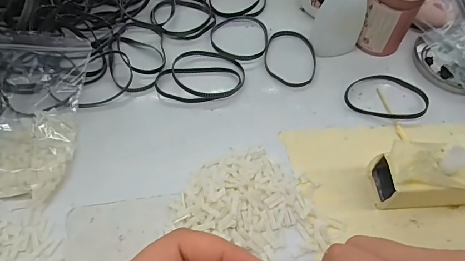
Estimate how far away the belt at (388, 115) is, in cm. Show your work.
Opposite edges: (346, 89), (428, 105)
Physical size: about 7.3 cm
Size in pixels = sqrt((428 - 346)^2 + (105 - 89)^2) = 84 px
Focal length: about 350 px
Depth = focal length * physical size / size in pixels = 350 * 7.3 / 84 = 30.4 cm
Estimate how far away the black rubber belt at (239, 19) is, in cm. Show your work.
Opposite edges: (210, 38), (268, 38)
Physical size: about 5.6 cm
Size in pixels = 268 - 210 = 58 px
Depth = focal length * physical size / size in pixels = 350 * 5.6 / 58 = 33.8 cm
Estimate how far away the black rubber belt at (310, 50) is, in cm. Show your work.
Opposite edges: (290, 30), (290, 87)
Physical size: about 5.3 cm
Size in pixels = 87 - 30 = 57 px
Depth = focal length * physical size / size in pixels = 350 * 5.3 / 57 = 32.5 cm
